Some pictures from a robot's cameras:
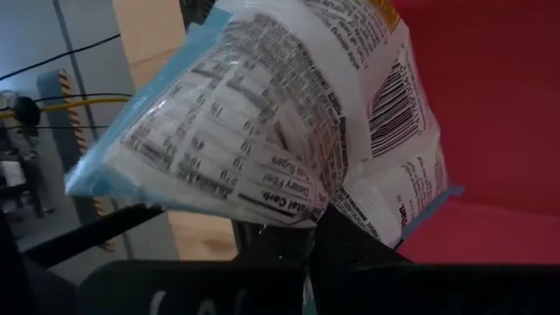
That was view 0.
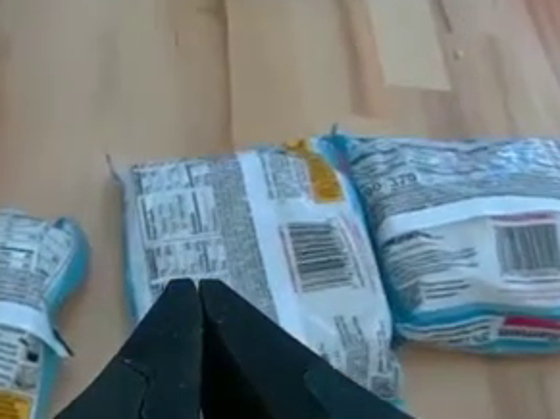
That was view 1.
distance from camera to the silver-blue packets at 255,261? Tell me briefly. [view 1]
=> About 25.7 cm from the camera.
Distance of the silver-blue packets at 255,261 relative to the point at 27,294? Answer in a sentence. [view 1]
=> That's roughly 9.1 cm.
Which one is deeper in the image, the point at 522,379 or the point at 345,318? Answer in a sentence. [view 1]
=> The point at 522,379 is more distant.
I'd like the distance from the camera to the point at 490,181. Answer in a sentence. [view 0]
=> That's 14.9 cm.
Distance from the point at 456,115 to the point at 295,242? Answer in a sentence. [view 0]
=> It's about 12.9 cm.
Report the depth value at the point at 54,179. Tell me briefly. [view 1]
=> Looks like 29.4 cm.
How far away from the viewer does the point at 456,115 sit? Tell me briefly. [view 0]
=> About 15.0 cm from the camera.
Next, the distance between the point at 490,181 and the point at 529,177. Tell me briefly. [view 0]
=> Around 1.6 cm.
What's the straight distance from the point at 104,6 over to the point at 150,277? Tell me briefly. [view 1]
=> Close to 19.7 cm.
